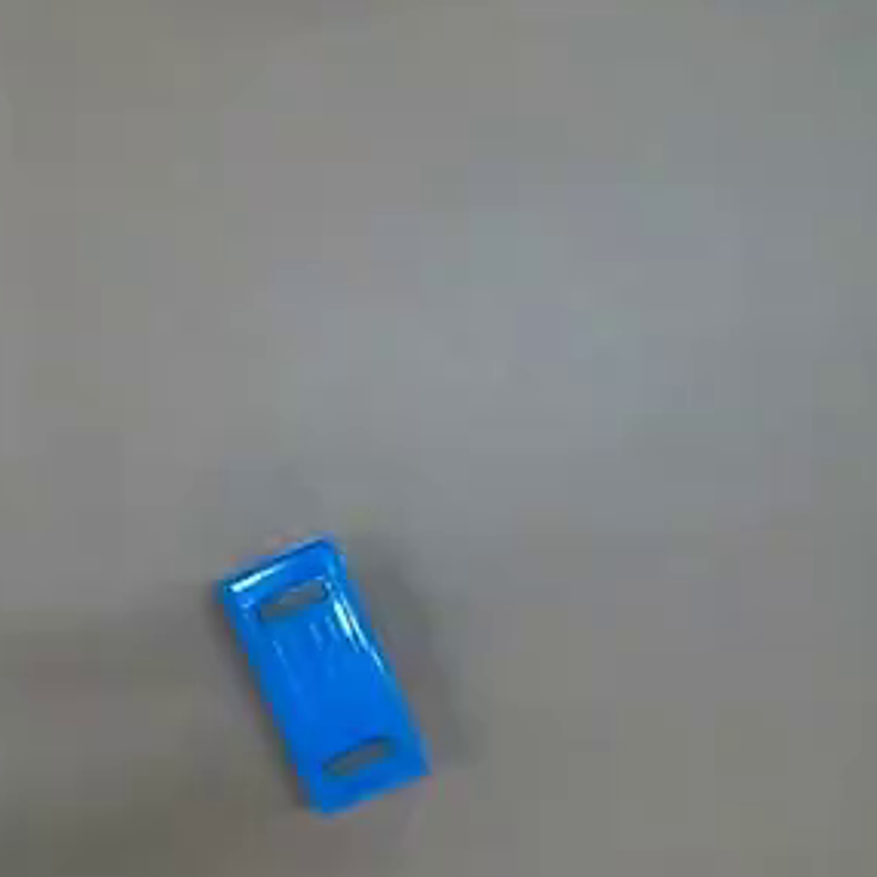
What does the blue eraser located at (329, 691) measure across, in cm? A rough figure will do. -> about 5cm
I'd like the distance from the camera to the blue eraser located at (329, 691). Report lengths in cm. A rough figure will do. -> about 49cm
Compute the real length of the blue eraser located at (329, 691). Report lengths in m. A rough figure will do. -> about 0.11m
